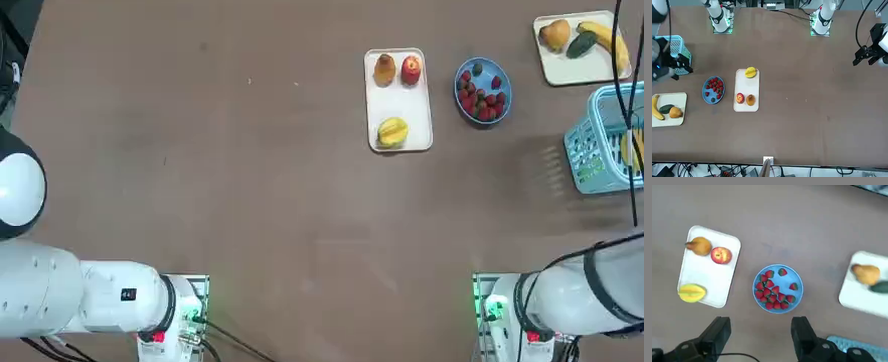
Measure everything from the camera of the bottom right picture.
Report the depth value at point [842, 317]. [mm] Number only. Answer: 583
What distance separates the blue plate at [799, 297] from the camera in mm? Number only. Answer: 561
Estimate the distance from the camera to point [791, 302]. [mm] Number only. Answer: 559
What's the camera's distance to point [666, 256] in mm? Number only. Answer: 602
How far away does point [739, 267] sit from the point where this was shot in mm? Number only. Answer: 586
What distance separates point [852, 307] from the camera in mm? Number only. Answer: 572
In the actual world, point [791, 302] is how far from the blue plate at [799, 297] in mm? Number only. Answer: 33
